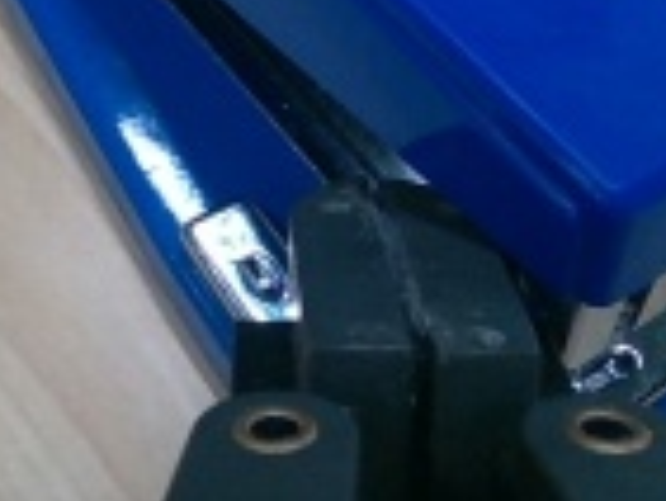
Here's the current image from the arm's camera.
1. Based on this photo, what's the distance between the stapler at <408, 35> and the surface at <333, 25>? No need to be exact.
1 centimetre.
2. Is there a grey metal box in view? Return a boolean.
False
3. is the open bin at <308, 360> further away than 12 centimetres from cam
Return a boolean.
Not in this picture.
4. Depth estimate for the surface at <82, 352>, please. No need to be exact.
13 centimetres.
